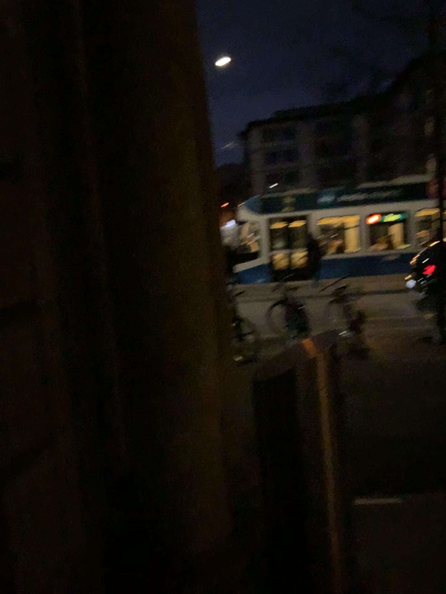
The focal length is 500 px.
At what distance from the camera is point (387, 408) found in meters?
4.61

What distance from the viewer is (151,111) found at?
181 cm

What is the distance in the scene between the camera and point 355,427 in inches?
163

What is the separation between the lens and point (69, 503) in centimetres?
204

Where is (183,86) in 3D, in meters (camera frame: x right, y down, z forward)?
(-0.15, -0.78, 1.90)

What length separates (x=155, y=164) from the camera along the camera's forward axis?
182cm

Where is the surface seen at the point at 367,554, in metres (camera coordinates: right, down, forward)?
(0.65, 1.18, 2.21)

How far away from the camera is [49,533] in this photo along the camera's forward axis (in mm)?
1878

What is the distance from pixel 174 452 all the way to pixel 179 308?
56 cm

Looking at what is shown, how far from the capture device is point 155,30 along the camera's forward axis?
1.83m

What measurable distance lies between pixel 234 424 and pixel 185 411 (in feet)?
2.70

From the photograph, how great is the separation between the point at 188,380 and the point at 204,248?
0.53 m

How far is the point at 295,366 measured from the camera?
1921 millimetres

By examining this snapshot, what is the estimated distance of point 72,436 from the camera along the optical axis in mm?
2105

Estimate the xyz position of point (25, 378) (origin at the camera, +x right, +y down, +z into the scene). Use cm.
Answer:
(-71, 32, 180)
